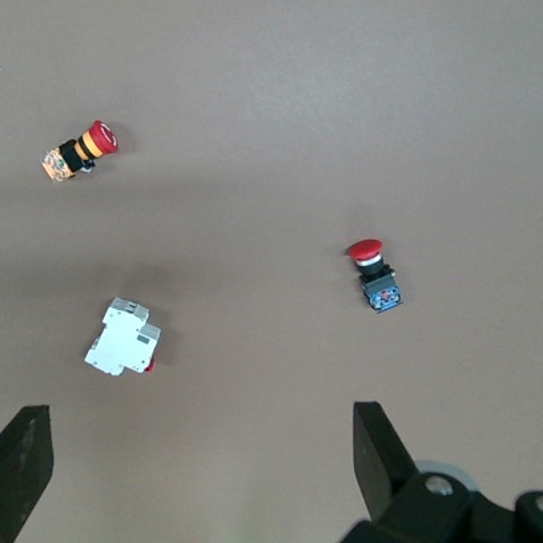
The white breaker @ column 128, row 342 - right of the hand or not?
No
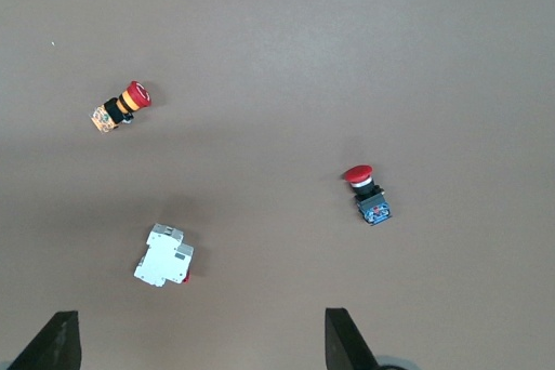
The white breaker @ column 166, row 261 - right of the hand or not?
No
